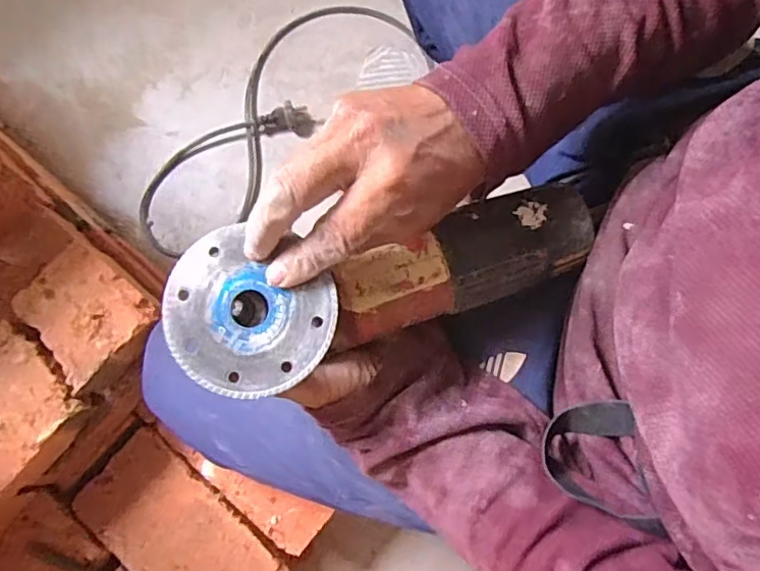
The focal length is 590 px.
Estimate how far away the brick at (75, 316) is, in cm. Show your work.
Edge pixels: (42, 268), (130, 363)
True size: about 11.3 cm
Size in pixels = sqrt((130 - 42)^2 + (363 - 268)^2) = 129 px
Depth = focal length * true size / size in pixels = 590 * 11.3 / 129 = 51.7 cm
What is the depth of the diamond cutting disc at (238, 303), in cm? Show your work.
Edge pixels: (160, 311), (338, 311)
True size: about 9.2 cm
Size in pixels = 338 - 160 = 178 px
Depth = focal length * true size / size in pixels = 590 * 9.2 / 178 = 30.5 cm
